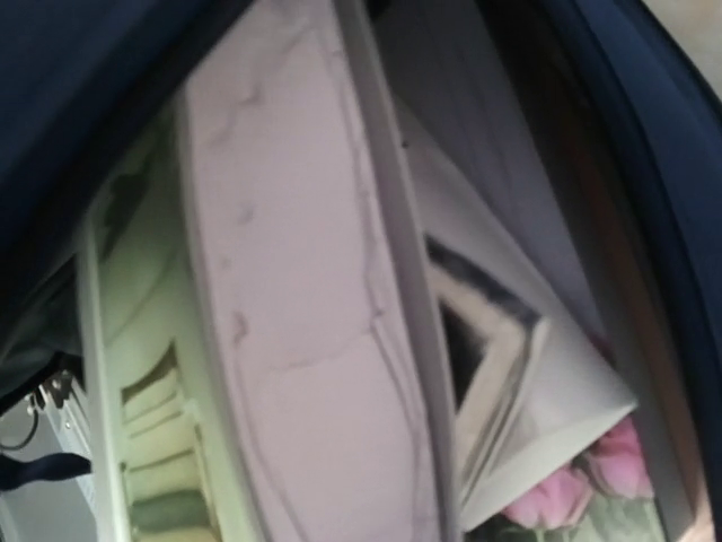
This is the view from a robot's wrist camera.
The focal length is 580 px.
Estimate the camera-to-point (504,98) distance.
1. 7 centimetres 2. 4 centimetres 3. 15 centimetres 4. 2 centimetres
3. 15 centimetres
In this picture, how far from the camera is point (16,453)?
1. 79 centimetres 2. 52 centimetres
1. 79 centimetres
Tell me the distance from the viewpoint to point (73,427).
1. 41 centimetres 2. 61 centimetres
2. 61 centimetres
